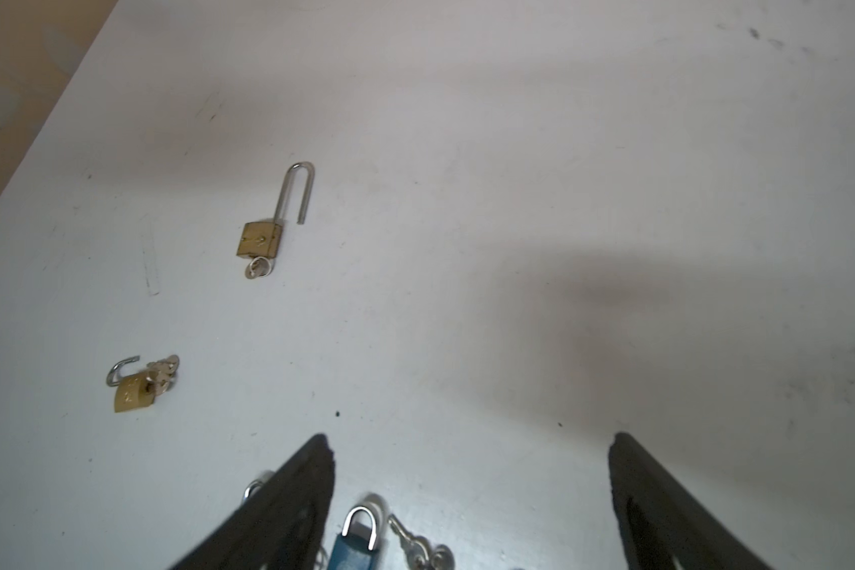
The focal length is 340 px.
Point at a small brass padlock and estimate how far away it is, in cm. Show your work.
Pixel: (146, 384)
Opposite edges: (114, 387), (174, 374)
Span in pixels = sqrt((174 - 114)**2 + (387 - 374)**2) = 61 px
True span ~ 4.5 cm
Distance from the camera = focal length * true span / span in pixels = 340 * 4.5 / 61 = 25.1 cm
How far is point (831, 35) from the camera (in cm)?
20.3
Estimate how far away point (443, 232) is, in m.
0.233
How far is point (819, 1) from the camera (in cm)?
21.2
